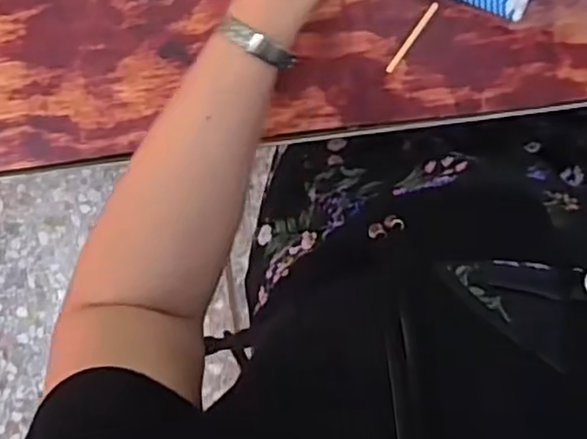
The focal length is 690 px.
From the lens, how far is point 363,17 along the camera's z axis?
472mm

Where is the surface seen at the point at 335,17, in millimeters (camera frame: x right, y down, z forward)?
(30, -145, 476)

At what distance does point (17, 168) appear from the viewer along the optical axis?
1.743ft

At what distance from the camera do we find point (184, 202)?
0.378m

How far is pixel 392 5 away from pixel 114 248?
253 mm

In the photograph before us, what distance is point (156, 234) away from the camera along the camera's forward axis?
1.251 ft

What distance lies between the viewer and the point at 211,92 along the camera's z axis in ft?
1.209

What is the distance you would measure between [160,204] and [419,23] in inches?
8.97

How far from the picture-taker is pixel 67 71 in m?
0.503

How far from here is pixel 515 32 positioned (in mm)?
465

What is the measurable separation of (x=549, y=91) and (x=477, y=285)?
242 mm

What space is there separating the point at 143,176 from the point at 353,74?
18.4 cm

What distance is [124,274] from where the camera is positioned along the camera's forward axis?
381mm

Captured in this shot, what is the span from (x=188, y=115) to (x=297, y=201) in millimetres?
200

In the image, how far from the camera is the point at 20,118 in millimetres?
515

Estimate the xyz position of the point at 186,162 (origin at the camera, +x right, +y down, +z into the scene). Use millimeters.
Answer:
(-59, -32, 374)

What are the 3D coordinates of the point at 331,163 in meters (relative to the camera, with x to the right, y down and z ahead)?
(0.029, -0.047, 0.551)

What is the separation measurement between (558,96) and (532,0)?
70 millimetres
